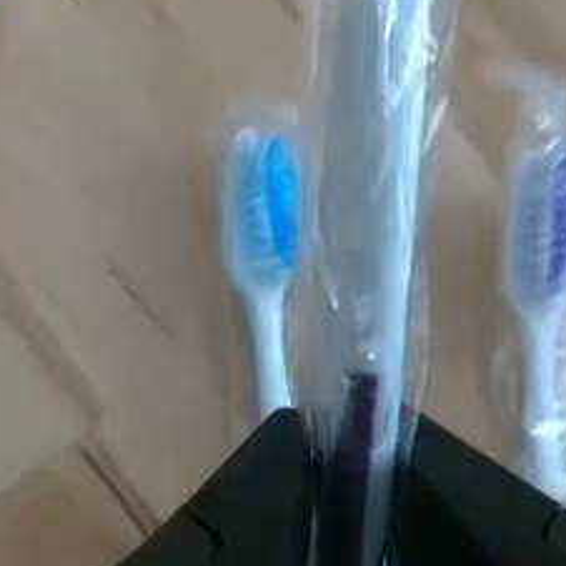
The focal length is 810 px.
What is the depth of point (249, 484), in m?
0.08
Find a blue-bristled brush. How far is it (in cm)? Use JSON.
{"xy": [264, 169], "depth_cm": 15.3}
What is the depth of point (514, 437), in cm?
15.0
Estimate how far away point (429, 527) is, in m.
0.08
